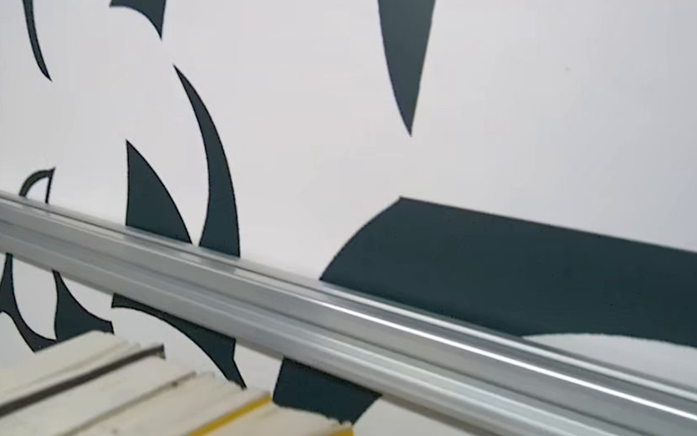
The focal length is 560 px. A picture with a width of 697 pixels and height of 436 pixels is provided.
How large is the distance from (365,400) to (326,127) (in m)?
0.127

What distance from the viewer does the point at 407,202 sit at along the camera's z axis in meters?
0.274

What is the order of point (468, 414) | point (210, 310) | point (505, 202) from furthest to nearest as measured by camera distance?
point (210, 310) > point (505, 202) > point (468, 414)

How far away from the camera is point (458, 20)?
0.261 meters

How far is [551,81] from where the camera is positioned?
0.831ft

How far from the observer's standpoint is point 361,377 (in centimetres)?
25.8

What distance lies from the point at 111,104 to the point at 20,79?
0.282ft

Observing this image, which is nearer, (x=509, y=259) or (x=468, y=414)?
(x=468, y=414)

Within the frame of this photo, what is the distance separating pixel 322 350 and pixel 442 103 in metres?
0.114

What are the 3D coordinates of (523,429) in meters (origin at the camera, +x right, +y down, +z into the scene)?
(0.060, 0.075, 0.234)

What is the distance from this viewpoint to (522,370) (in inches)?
9.26

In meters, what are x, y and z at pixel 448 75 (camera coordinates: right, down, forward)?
(0.037, -0.055, 0.264)

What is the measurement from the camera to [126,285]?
300 millimetres

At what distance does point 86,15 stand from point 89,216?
11.7cm

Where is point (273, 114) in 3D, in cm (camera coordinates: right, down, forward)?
(-4.1, -4.9, 29.0)

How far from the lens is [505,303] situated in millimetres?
265

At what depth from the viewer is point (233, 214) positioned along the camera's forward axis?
30.3 cm

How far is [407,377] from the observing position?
250 millimetres

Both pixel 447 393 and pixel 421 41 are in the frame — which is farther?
pixel 421 41

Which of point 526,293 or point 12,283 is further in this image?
point 12,283

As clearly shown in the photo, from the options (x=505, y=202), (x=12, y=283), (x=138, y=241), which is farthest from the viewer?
(x=12, y=283)

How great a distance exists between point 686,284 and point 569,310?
0.120 ft
